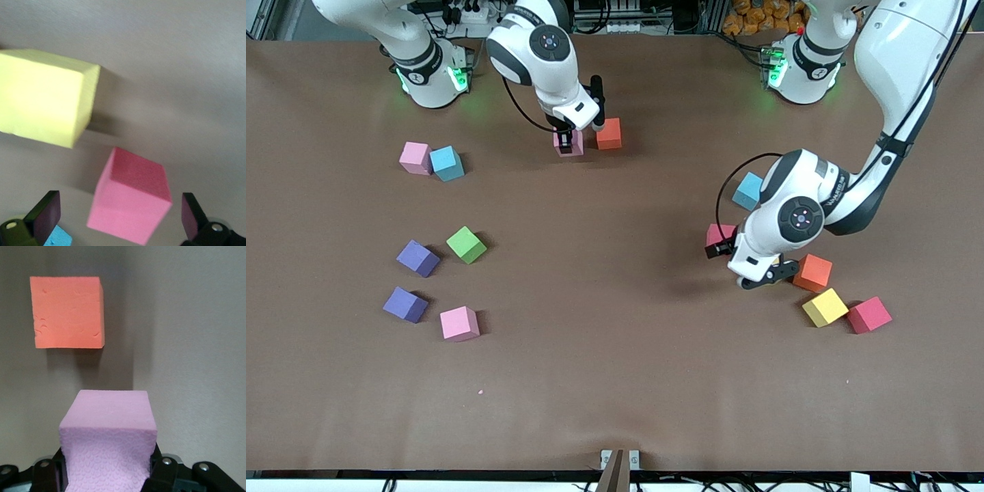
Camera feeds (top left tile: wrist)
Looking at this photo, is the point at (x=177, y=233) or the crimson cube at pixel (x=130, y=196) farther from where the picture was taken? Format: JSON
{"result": "point at (x=177, y=233)"}
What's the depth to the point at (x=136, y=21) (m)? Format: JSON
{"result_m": 0.181}
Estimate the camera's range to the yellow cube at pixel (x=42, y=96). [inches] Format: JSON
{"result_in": 5.9}
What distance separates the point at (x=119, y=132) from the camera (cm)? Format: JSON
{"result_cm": 22.2}
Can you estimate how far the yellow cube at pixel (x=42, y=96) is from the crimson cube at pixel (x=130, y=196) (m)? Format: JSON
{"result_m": 0.108}
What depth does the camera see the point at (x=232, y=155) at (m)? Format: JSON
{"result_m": 0.221}
